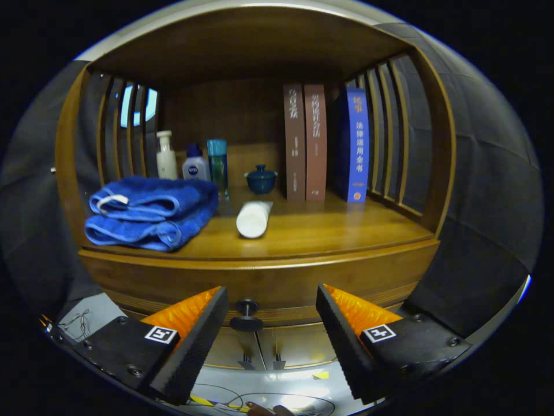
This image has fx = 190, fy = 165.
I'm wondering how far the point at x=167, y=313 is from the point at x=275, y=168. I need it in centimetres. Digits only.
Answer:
47.0
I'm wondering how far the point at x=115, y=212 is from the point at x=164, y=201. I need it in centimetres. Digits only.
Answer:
7.8
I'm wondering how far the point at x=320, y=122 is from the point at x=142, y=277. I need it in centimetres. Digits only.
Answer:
39.1
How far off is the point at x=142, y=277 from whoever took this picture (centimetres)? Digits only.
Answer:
16.0
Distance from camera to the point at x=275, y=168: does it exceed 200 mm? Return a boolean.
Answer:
true
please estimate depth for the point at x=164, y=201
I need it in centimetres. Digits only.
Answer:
20.4
